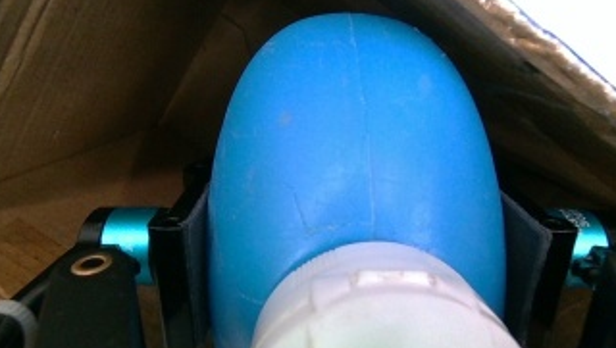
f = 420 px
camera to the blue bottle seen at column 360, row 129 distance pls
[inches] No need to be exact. approximately 3 in
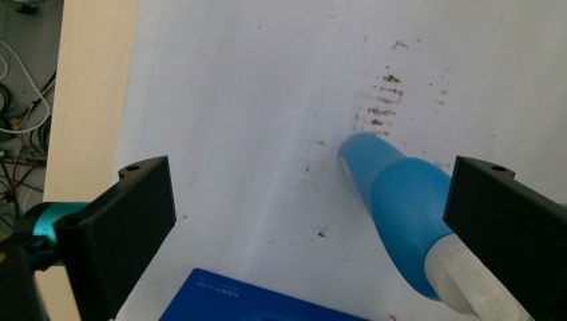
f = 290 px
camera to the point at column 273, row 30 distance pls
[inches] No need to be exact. approximately 11 in
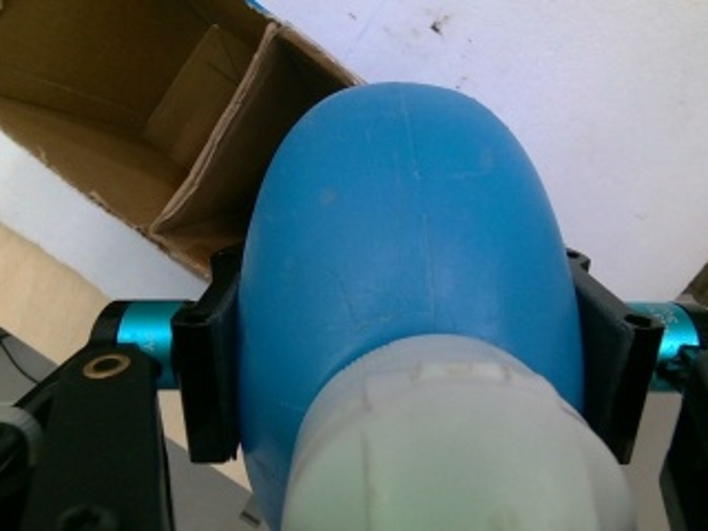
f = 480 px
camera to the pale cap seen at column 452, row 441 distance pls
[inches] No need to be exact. approximately 2 in
